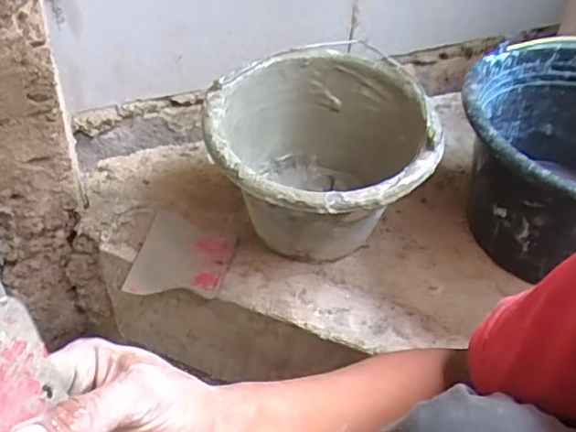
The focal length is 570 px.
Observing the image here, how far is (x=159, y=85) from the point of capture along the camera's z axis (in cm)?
89.1

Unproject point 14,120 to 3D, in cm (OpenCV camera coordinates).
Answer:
(-27.7, -9.7, 57.4)

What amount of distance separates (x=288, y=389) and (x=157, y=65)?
24.76 inches

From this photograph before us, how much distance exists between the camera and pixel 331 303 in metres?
0.648

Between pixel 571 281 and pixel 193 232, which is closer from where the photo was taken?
pixel 571 281

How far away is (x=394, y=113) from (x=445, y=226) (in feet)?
0.529

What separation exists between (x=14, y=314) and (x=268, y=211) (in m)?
0.364

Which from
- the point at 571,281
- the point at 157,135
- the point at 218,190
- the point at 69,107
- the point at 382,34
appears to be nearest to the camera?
the point at 571,281

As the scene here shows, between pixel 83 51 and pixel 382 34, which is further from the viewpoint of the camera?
pixel 382 34

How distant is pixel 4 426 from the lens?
9.44 inches

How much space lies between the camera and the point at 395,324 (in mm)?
630

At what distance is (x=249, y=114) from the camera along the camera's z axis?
27.06 inches

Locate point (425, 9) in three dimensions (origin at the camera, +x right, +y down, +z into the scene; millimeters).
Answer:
(252, -378, 1039)

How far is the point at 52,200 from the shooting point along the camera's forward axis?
0.662 m

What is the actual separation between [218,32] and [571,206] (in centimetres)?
57.1

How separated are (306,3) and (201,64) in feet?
0.658

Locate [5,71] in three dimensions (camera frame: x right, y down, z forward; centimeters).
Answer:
(-26.7, -13.6, 53.7)

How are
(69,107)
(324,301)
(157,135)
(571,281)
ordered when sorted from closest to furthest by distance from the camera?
(571,281)
(324,301)
(69,107)
(157,135)

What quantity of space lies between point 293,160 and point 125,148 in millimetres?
313

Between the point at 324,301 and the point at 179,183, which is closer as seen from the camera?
the point at 324,301

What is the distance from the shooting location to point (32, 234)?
0.681 meters

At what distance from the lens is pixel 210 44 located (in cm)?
88.0

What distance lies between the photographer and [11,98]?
1.831ft
